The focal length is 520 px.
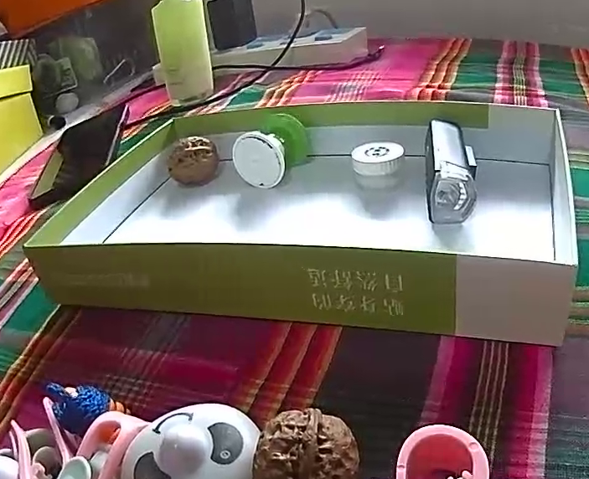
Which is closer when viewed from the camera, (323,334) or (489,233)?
(323,334)

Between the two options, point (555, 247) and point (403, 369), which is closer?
point (403, 369)

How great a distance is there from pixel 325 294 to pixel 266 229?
0.086m

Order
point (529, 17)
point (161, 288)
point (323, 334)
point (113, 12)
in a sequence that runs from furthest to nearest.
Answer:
point (113, 12) → point (529, 17) → point (161, 288) → point (323, 334)

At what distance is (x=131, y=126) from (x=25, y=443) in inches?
14.88

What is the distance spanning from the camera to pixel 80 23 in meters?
0.627

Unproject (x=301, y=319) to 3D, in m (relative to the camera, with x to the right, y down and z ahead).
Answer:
(0.002, 0.030, 0.192)

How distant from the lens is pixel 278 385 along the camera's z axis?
0.172 metres

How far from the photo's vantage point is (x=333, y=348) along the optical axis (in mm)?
180

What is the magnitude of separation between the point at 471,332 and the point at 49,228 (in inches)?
8.25

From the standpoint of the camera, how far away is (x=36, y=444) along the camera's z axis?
16.3cm

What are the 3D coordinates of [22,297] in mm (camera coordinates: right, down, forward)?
(-162, 23, 273)

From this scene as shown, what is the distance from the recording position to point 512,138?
0.263 meters

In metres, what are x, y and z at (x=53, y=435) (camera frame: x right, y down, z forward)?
(-0.090, 0.061, 0.162)

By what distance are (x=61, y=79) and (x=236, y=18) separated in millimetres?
281

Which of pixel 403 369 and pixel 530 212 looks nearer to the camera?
pixel 403 369

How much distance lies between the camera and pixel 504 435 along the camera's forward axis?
0.134 meters

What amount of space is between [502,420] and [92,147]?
1.320 ft

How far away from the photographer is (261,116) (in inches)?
12.50

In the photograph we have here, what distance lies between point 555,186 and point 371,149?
9.6 cm

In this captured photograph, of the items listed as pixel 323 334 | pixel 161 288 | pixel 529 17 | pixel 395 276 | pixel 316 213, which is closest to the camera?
pixel 395 276

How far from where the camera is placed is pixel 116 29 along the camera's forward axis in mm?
681

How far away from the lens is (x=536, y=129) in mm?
255
